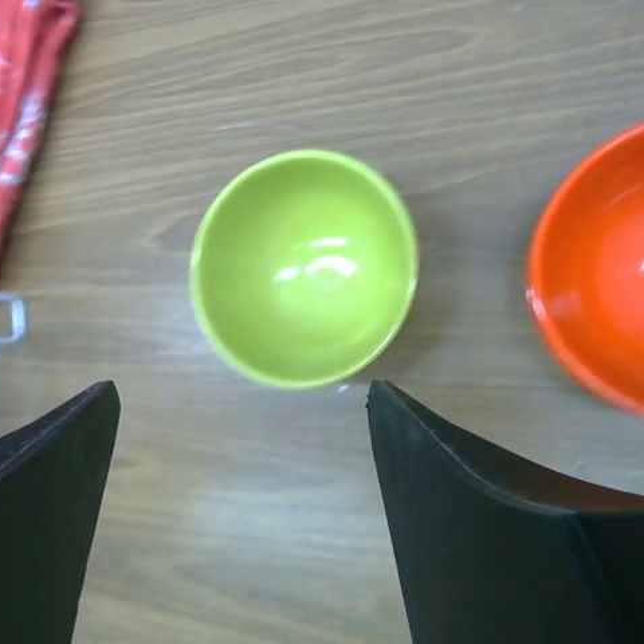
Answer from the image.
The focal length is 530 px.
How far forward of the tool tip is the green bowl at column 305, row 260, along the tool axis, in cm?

11.7 centimeters.

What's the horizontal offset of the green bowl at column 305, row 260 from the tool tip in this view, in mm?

29 millimeters to the right.

